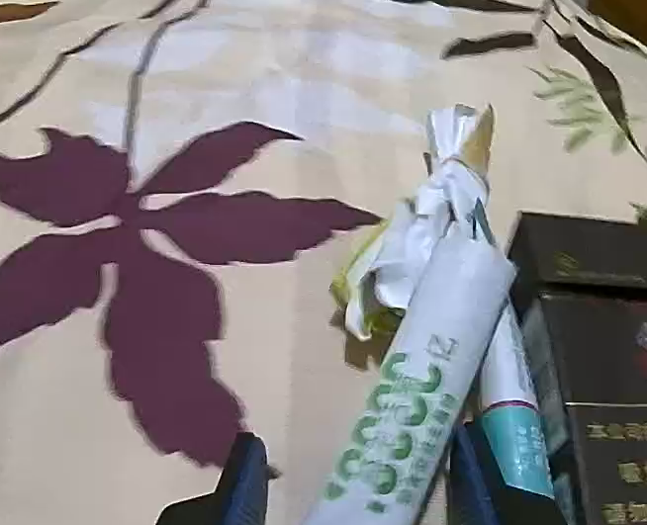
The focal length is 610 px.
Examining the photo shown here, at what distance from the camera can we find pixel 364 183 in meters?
0.185

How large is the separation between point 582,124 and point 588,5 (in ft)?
6.047

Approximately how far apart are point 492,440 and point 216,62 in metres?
0.181

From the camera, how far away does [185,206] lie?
0.574 ft

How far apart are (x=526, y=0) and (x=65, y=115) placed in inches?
10.87

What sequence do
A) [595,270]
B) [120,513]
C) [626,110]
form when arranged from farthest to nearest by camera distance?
[626,110]
[595,270]
[120,513]

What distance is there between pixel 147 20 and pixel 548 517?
274 millimetres

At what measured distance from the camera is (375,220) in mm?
173

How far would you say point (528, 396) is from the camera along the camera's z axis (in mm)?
118

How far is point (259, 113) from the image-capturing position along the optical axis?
206 mm

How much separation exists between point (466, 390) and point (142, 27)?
0.728 feet

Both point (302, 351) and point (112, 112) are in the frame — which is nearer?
point (302, 351)

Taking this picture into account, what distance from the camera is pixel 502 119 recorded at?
0.215 m

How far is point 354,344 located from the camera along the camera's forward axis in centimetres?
14.5

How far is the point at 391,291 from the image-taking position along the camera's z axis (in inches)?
5.43

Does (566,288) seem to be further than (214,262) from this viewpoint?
No

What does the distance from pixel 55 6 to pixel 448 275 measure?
0.998 feet

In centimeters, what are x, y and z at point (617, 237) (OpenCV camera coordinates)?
(7.6, -0.7, 14.5)

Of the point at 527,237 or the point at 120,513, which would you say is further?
the point at 527,237

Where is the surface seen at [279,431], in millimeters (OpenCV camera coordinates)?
(-10, 37, 130)

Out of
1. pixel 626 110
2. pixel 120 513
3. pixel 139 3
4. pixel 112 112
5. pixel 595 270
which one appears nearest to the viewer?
pixel 120 513

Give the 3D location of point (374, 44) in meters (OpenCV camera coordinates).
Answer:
(0.021, -0.092, 0.244)

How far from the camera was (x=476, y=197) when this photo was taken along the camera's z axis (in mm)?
155
